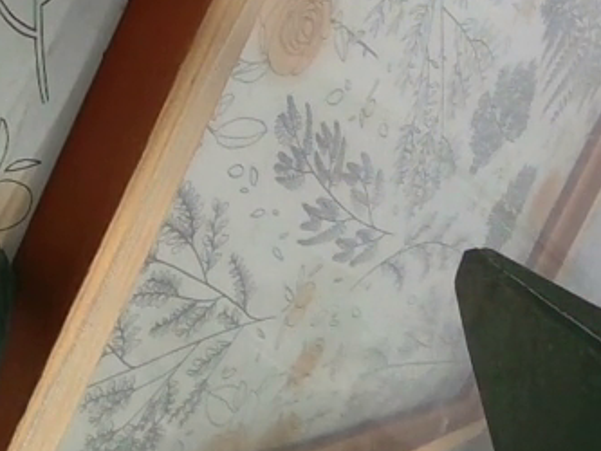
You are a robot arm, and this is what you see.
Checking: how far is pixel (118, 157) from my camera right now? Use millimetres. approximately 146 mm
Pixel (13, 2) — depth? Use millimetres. approximately 124 mm
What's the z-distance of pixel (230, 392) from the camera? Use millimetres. approximately 255 mm
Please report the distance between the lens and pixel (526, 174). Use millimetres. approximately 420 mm
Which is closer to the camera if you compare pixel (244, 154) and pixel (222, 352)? pixel (244, 154)
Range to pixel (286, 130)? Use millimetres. approximately 210 mm
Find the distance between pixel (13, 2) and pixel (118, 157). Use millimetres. approximately 35 mm
